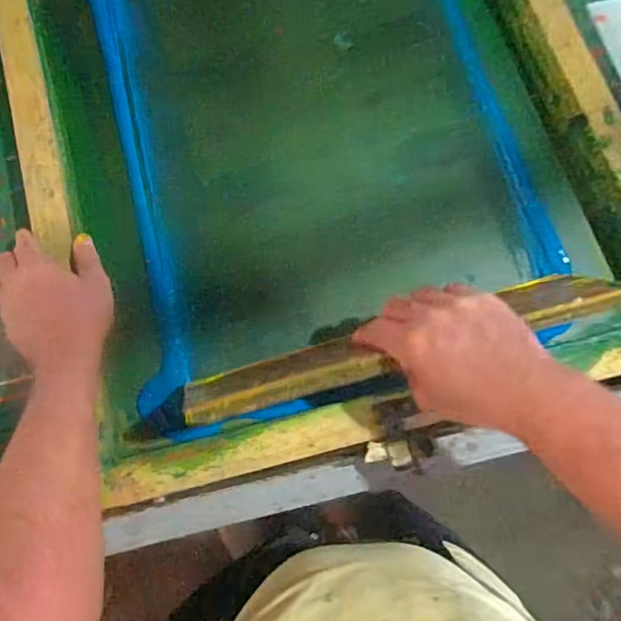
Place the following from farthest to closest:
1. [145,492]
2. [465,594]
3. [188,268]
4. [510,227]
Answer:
[510,227], [188,268], [145,492], [465,594]

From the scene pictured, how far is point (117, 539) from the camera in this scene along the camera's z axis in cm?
50.0

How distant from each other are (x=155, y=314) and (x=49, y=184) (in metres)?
0.179

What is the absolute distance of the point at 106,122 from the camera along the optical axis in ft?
1.991

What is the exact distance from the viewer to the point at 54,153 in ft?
1.735

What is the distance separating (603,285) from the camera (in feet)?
1.682

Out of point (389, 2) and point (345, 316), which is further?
point (389, 2)

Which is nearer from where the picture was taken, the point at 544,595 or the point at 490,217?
the point at 490,217

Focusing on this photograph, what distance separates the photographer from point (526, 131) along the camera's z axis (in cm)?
64.4

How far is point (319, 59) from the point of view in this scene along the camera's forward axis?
24.79 inches

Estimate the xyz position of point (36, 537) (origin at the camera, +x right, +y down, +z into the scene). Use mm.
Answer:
(-184, 150, 331)

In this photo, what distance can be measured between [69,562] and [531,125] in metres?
0.644

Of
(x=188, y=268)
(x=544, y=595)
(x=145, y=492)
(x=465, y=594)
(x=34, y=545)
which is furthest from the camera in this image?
(x=544, y=595)

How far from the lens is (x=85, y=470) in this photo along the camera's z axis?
0.387 meters

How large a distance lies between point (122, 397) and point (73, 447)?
0.468 feet

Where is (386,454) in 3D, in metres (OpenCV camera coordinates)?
(0.064, 0.131, 0.506)

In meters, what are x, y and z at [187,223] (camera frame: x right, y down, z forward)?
(-0.140, -0.098, 0.564)

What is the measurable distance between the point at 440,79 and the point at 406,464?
455 millimetres

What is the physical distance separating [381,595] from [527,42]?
60.9 cm

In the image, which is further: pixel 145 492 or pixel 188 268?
pixel 188 268

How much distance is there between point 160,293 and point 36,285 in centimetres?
12.7

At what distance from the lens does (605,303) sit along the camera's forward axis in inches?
18.51

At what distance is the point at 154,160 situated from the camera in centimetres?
57.9
